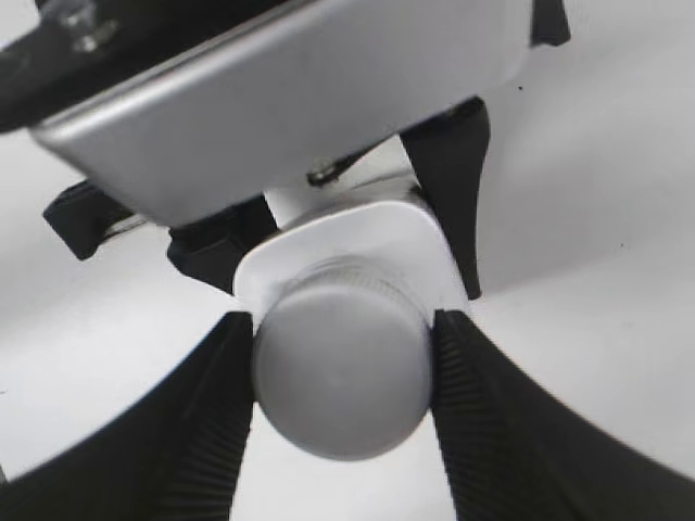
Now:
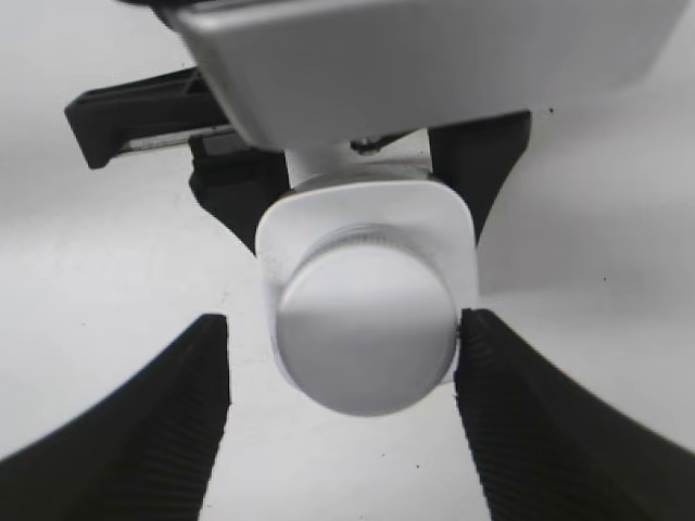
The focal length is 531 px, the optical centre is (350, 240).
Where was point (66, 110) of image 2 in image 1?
[45, 213]
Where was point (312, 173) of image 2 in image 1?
[300, 209]
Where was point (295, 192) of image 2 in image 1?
[260, 242]
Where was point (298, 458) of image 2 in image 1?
[357, 489]
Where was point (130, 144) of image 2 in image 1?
[113, 229]
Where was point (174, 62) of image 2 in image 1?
hidden
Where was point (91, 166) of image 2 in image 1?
[80, 257]
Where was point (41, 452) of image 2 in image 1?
on the gripper
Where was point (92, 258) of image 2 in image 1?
[121, 336]
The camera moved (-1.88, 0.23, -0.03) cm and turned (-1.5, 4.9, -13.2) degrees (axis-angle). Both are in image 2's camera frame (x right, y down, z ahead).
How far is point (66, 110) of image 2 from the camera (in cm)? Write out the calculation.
In image 1: (45, 213)
Lens distortion: small
With the camera's turn undone = (45, 213) rotated by (1.5, -4.9, 13.2) degrees = (-2, 119)
Shift in x = -2 - 66 = -68 px
Pixels from centre = -2 - 350 = -352 px
Depth = (focal length × move right - pixels from centre × move ahead) / shift = (531 × (-1.88) - (-352) × (-0.03)) / (-68) = (-998.28 - 10.56) / (-68) = -1008.84 / (-68) = 14.8 cm
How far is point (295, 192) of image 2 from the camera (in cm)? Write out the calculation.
In image 1: (260, 242)
Lens distortion: small
With the camera's turn undone = (260, 242) rotated by (1.5, -4.9, 13.2) degrees = (216, 202)
Shift in x = 216 - 295 = -79 px
Pixels from centre = 216 - 350 = -134 px
Depth = (focal length × move right - pixels from centre × move ahead) / shift = (531 × (-1.88) - (-134) × (-0.03)) / (-79) = (-998.28 - 4.02) / (-79) = -1002.3 / (-79) = 12.7 cm
